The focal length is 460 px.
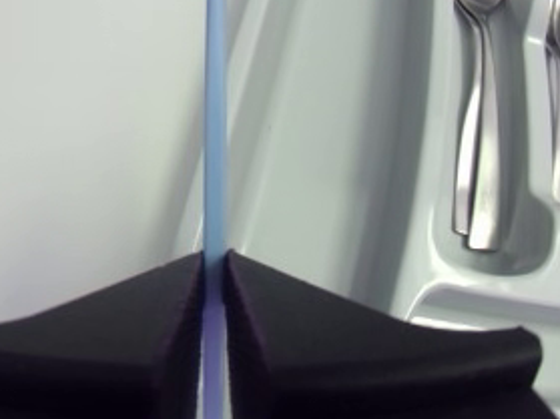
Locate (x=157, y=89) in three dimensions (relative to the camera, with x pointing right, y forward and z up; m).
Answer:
(-0.066, 0.234, 0.065)

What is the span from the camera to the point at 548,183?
7.59 inches

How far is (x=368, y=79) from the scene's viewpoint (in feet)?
0.76

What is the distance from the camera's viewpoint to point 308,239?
0.21m

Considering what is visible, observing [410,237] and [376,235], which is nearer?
[410,237]

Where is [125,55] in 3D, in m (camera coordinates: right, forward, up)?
(-0.088, 0.240, 0.088)

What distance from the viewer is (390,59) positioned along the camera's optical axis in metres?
0.24

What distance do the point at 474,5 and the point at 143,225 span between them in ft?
0.74

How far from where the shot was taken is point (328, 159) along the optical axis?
221mm

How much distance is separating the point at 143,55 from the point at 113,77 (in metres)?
0.02

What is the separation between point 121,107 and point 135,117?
11 millimetres

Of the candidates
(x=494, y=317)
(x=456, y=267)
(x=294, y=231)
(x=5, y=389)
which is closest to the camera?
(x=5, y=389)

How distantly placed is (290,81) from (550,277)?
160 millimetres

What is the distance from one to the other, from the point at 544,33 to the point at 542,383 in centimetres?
18.2

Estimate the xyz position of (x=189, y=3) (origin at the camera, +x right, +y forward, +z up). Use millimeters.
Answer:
(-53, 249, 123)

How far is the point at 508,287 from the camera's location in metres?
0.16

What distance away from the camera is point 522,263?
176 millimetres

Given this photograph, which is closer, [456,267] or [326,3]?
[456,267]

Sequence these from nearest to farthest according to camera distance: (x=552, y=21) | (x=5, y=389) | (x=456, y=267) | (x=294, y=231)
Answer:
(x=5, y=389)
(x=456, y=267)
(x=294, y=231)
(x=552, y=21)

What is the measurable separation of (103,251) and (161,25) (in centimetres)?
13.6

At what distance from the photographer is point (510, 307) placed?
16.7cm

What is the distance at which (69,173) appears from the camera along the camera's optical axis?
0.22 m

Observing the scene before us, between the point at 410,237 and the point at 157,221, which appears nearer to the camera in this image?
the point at 410,237
